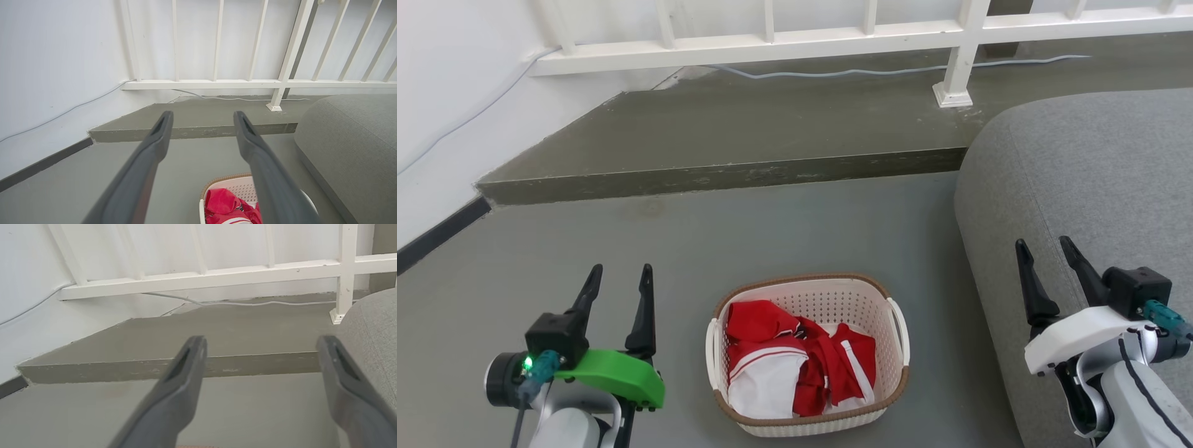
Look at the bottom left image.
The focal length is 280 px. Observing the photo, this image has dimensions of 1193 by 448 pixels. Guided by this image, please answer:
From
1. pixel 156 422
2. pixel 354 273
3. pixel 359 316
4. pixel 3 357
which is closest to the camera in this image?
pixel 156 422

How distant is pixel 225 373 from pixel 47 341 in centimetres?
59.3

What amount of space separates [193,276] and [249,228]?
11.78 inches

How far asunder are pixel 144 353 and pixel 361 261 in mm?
667

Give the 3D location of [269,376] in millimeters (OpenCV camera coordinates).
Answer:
(198, 112, 766)

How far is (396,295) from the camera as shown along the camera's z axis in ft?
1.233

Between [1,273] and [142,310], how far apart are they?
420 millimetres

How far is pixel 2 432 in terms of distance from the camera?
86.1 centimetres

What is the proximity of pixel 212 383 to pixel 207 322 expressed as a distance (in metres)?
0.234

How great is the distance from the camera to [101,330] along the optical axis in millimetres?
1067

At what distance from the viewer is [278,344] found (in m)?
0.761

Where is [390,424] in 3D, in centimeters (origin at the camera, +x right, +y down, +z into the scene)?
(4.7, 2.2, 6.2)

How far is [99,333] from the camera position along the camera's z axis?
3.449 ft

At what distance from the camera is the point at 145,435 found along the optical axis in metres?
0.073

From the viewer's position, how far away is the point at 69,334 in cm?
102.4

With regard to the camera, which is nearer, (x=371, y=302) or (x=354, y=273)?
(x=371, y=302)

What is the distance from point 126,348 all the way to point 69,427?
0.845ft

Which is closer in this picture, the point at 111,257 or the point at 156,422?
the point at 156,422

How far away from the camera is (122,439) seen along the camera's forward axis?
72mm

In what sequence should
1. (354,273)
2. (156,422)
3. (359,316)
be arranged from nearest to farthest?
(156,422), (359,316), (354,273)

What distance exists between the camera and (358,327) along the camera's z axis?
379 mm

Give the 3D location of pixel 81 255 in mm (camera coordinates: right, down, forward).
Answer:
(-358, -251, 934)

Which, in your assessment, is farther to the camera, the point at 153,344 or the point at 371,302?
the point at 153,344
